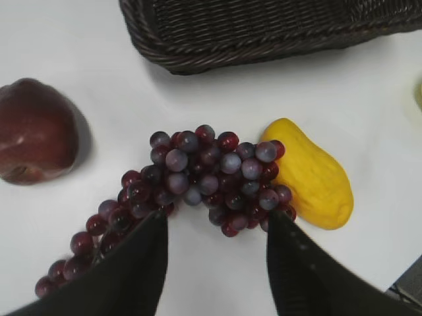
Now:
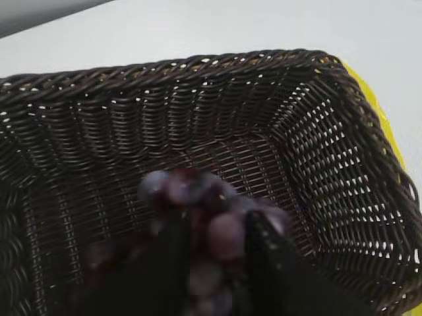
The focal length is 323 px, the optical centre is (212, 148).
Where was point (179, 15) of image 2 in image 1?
out of view
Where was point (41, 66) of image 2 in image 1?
out of view
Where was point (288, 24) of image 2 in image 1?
out of view
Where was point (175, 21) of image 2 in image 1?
out of view
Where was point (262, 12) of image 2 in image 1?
out of view
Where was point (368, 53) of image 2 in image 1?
out of view
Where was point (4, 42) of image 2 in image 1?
out of view
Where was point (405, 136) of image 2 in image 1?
out of view
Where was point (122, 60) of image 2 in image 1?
out of view
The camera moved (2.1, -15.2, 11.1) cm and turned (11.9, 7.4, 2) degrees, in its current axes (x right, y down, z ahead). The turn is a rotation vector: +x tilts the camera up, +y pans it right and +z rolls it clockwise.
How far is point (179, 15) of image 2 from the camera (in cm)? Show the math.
Same point in image 1: out of view, so can't triangulate
Depth ≈ 35.5 cm
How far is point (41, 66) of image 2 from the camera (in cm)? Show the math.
Same point in image 1: out of view, so can't triangulate
Depth ≈ 28.9 cm
